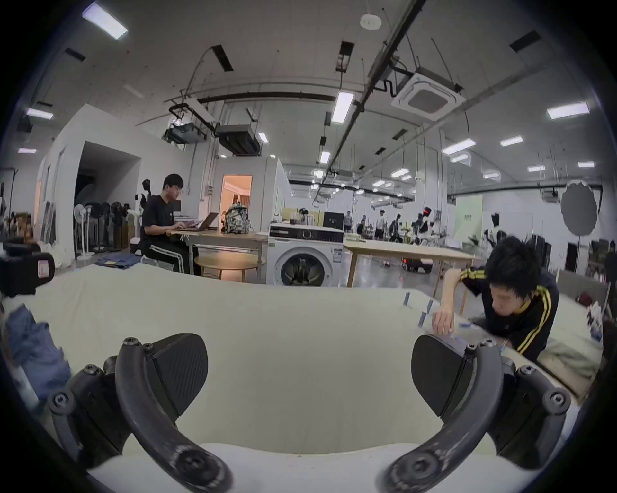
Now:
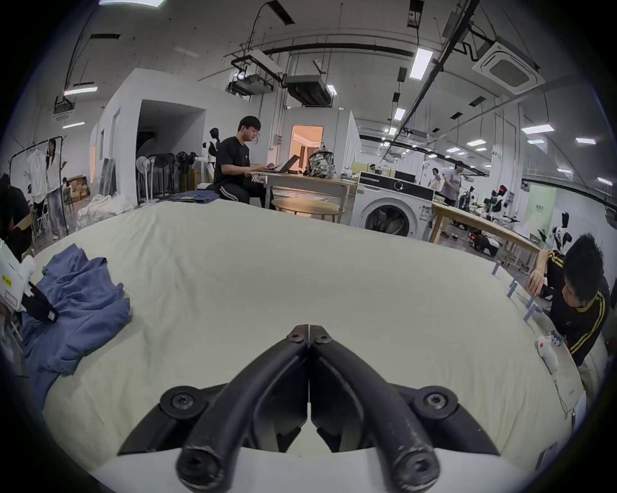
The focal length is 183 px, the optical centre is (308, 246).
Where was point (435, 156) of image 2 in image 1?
[362, 192]
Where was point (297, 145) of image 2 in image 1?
[229, 194]
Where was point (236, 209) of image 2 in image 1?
[153, 275]
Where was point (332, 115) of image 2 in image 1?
[261, 164]
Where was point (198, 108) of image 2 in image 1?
[134, 155]
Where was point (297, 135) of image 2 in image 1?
[228, 184]
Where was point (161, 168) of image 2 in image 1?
[97, 218]
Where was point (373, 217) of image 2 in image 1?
[291, 265]
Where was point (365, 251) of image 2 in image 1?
[256, 311]
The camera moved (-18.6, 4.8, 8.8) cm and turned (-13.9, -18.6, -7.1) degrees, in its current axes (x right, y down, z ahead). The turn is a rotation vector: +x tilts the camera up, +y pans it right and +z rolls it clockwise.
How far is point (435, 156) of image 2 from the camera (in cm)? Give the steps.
Same point in image 1: (362, 192)
Lens distortion: too large to triangulate
Depth: about 576.2 cm
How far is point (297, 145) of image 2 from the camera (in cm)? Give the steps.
Same point in image 1: (229, 194)
Lens distortion: too large to triangulate
Depth: about 624.1 cm
